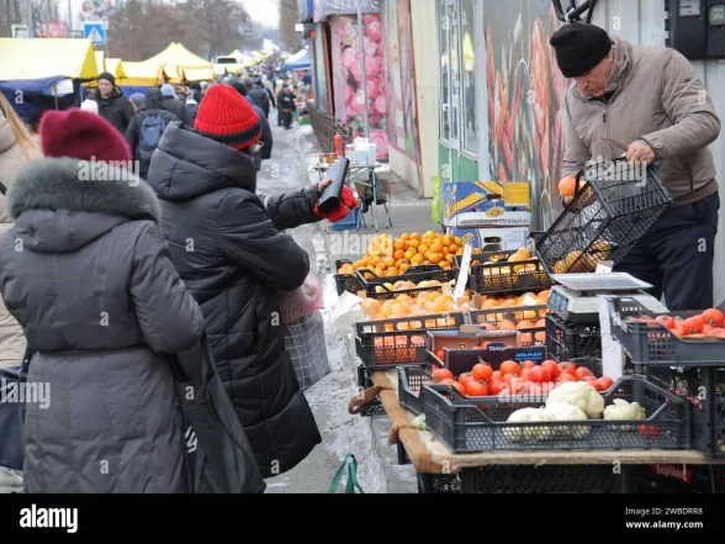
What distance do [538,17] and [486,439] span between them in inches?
249

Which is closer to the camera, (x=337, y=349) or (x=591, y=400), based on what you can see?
(x=591, y=400)

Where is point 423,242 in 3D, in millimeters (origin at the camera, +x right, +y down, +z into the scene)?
(497, -241, 9149)

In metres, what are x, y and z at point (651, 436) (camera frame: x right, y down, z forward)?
(0.99, 0.56, 3.86)

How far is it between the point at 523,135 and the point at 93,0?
56.6 meters

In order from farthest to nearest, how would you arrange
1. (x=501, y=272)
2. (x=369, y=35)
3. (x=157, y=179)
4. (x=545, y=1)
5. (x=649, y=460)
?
(x=369, y=35), (x=545, y=1), (x=501, y=272), (x=157, y=179), (x=649, y=460)

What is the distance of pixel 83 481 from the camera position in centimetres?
388

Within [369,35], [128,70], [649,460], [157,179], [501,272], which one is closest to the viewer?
[649,460]

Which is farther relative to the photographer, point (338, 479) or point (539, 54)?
point (539, 54)

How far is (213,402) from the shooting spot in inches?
166

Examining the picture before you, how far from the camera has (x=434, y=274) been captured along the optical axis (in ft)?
25.5

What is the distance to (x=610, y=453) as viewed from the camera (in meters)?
3.84

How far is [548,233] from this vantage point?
572 centimetres

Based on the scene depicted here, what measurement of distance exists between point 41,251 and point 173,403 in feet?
2.31

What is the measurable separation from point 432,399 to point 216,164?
5.17 ft

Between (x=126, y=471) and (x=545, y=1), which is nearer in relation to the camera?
(x=126, y=471)

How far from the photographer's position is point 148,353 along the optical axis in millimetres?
3915

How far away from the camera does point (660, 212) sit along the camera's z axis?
5044 millimetres

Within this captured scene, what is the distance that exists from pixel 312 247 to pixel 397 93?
7923mm

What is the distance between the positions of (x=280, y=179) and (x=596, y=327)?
69.4 feet

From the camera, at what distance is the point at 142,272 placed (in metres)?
3.81

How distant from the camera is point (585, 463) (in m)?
3.82

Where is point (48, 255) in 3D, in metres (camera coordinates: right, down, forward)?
(-1.08, -0.06, 3.86)
